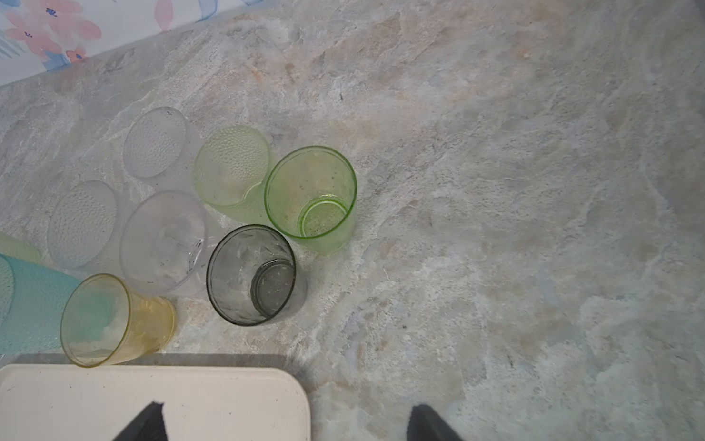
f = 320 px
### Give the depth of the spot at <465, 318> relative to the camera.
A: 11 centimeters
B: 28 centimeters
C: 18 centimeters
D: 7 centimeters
B

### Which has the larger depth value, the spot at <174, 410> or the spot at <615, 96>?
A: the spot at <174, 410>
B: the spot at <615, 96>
B

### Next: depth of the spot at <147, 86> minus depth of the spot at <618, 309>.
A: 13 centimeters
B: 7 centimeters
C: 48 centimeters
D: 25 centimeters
A

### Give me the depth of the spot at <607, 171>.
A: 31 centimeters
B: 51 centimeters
A

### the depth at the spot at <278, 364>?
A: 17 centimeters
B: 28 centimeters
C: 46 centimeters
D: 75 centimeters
B

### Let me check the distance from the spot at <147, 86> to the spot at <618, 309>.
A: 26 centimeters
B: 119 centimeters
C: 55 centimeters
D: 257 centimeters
C

